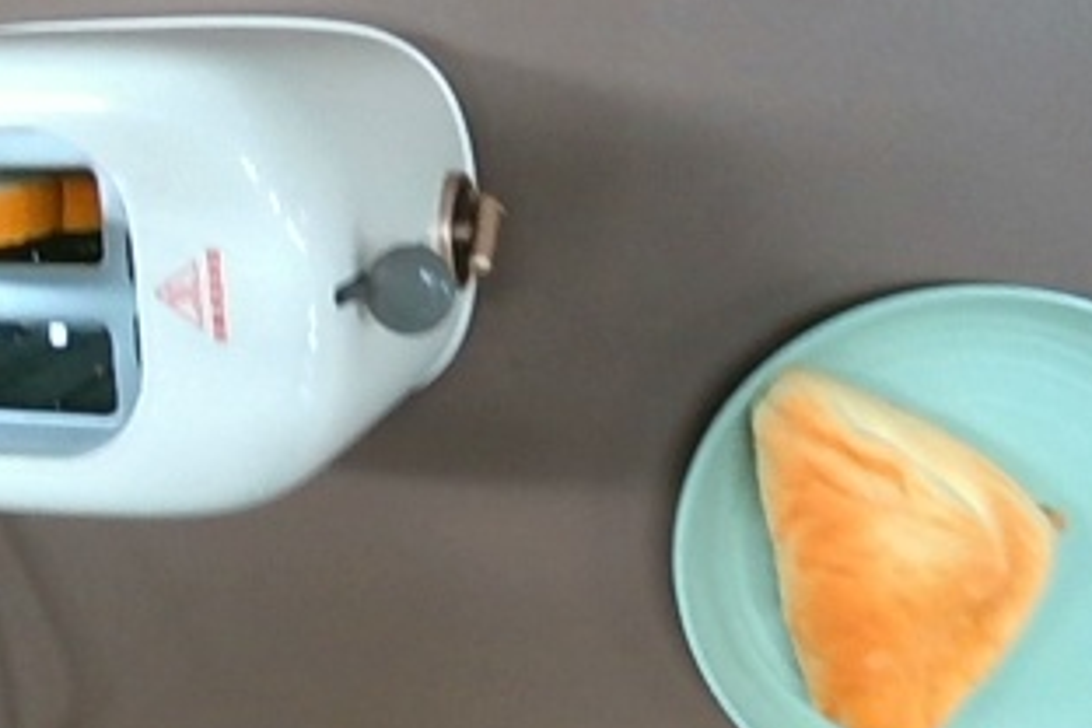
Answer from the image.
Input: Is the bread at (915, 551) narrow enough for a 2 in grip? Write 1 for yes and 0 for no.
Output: 0
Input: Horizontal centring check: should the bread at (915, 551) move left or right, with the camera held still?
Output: Left.
